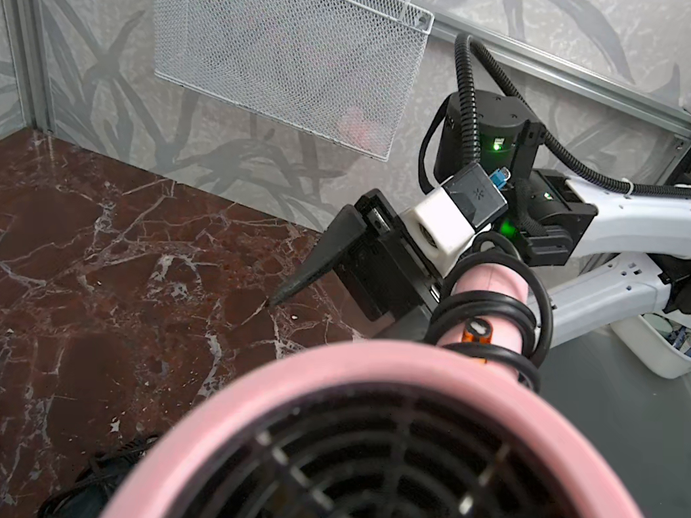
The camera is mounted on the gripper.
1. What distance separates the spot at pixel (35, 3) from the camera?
72.1 cm
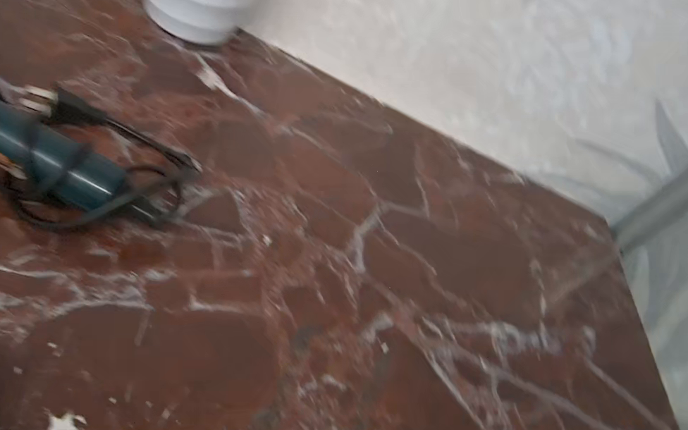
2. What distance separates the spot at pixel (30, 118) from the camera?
24.1 cm
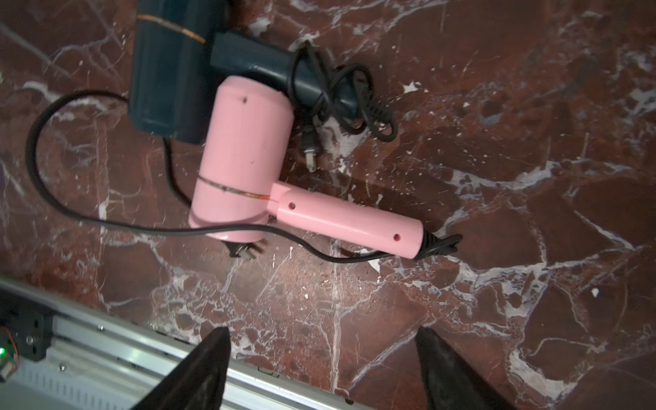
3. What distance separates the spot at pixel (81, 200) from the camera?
27.5 cm
